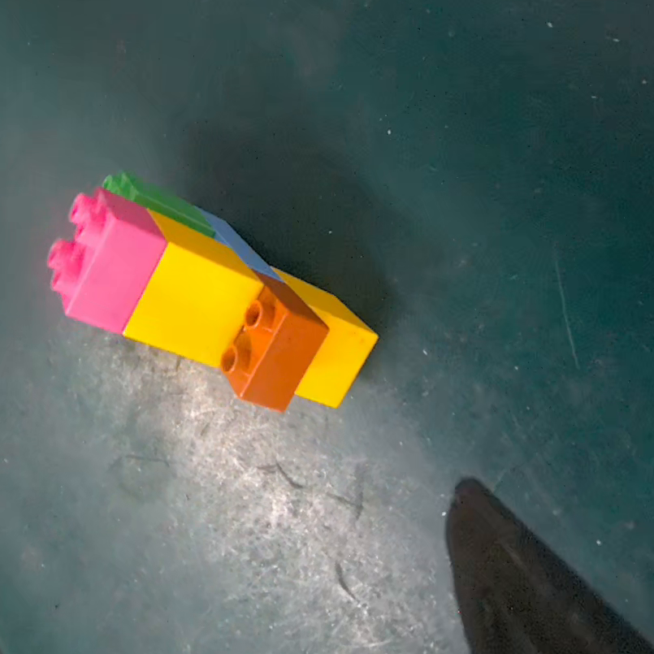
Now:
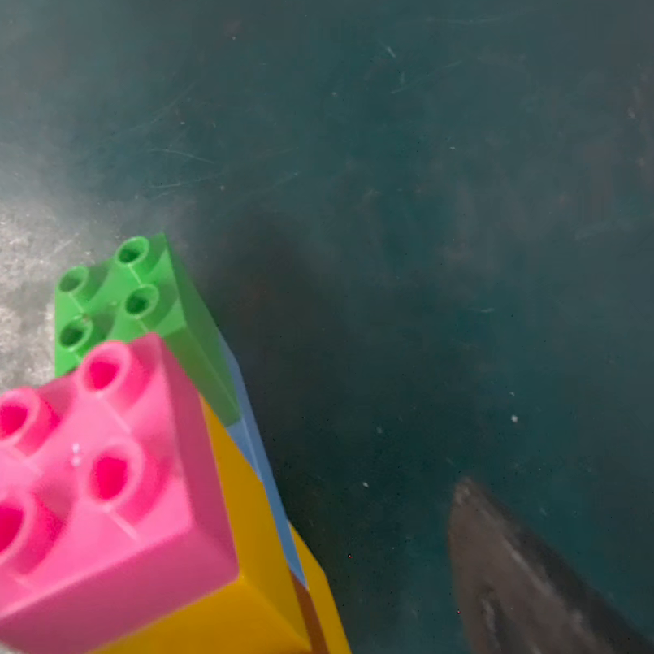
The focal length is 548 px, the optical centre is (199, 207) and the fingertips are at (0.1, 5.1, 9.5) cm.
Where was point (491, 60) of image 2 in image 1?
out of view
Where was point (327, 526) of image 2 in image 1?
[323, 268]
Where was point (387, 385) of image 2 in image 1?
[312, 168]
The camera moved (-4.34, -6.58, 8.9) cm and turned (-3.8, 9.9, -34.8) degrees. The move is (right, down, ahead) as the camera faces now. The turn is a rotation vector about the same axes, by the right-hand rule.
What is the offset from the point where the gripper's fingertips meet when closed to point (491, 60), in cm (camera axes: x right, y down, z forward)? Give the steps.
Same point in image 1: out of view, so can't triangulate
Depth ~ 19.0 cm
Right of the camera ~ 10.1 cm
Down from the camera ~ -4.7 cm
Offset = (right, down, depth) - fingertips = (10.1, -4.7, 19.0) - (0.1, 5.1, 9.5) = (10.0, -9.8, 9.5) cm
Between the fingers? no
